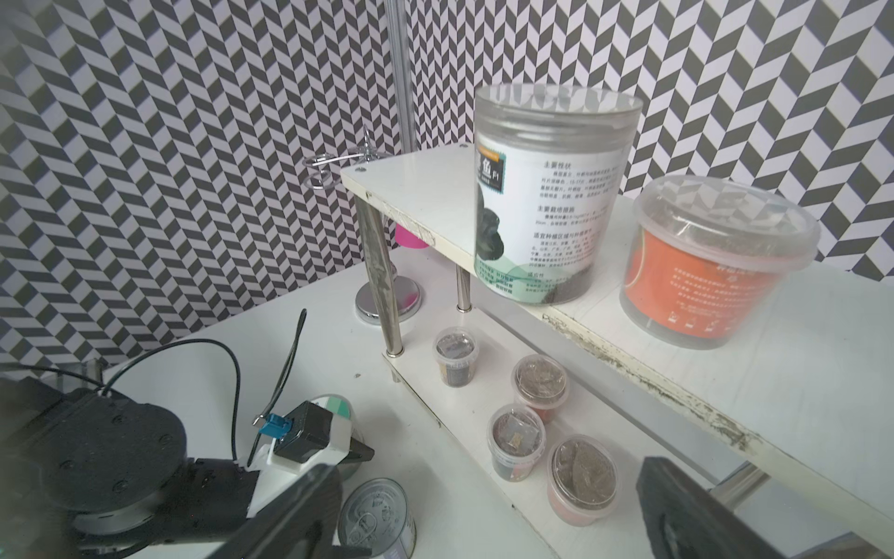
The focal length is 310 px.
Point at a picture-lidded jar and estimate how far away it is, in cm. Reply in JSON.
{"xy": [554, 134], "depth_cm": 13.6}
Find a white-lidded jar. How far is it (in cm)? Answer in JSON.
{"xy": [538, 379], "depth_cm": 43.2}
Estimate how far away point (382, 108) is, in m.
0.752
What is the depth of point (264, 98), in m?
0.591
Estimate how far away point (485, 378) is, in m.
0.491
